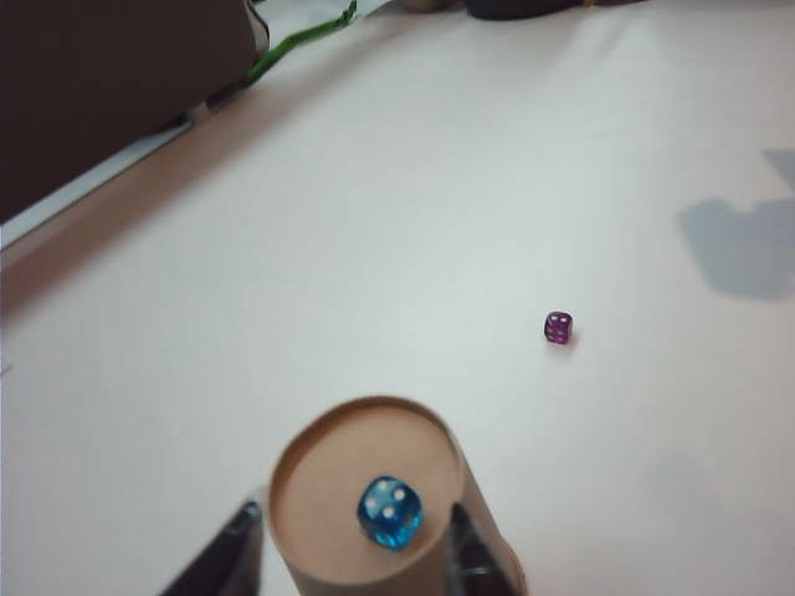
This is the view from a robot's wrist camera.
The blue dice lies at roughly 13 centimeters from the camera.
